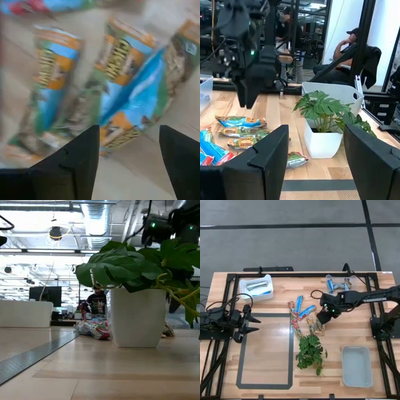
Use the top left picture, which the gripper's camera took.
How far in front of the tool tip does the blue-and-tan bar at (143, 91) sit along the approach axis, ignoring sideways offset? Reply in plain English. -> Close to 4.0 cm.
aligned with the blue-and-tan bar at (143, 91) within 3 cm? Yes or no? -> yes
